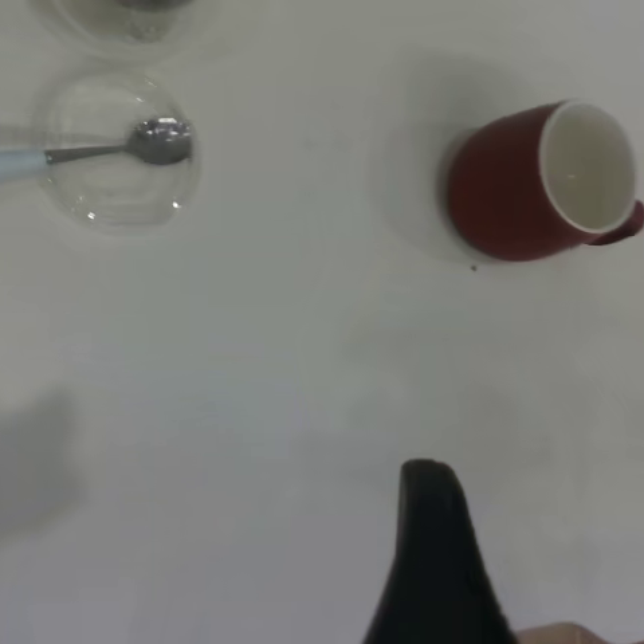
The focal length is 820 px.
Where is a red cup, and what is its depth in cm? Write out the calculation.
Position in the image: (519, 188)
Opposite edges: (522, 111), (556, 254)
Span in pixels = √((556 − 522)² + (254 − 111)²) = 147 px
Actual span ≈ 8.9 cm
Distance = focal length × actual span ÷ span in pixels = 820 × 8.9 ÷ 147 = 49.6 cm
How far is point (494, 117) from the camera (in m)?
0.562
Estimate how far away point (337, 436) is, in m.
0.488
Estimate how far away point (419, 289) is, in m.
0.523
